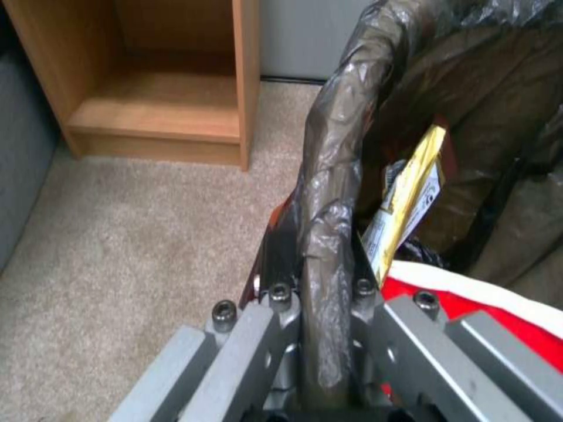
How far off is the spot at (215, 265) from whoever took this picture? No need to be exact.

Approx. 54 centimetres.

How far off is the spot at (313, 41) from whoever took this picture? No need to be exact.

Approx. 84 centimetres.

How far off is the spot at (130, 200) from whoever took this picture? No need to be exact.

Approx. 61 centimetres.

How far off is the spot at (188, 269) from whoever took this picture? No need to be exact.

Approx. 53 centimetres.

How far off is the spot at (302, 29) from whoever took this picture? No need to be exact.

Approx. 82 centimetres.

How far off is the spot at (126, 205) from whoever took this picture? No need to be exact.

Approx. 61 centimetres.

